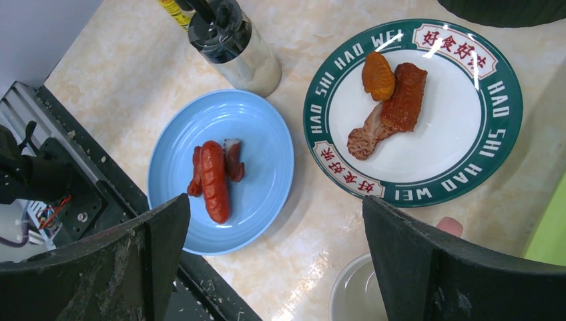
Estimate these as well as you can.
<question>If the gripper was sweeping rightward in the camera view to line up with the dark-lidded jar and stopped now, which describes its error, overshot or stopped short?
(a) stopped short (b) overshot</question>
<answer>b</answer>
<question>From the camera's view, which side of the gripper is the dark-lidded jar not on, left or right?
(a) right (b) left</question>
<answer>a</answer>
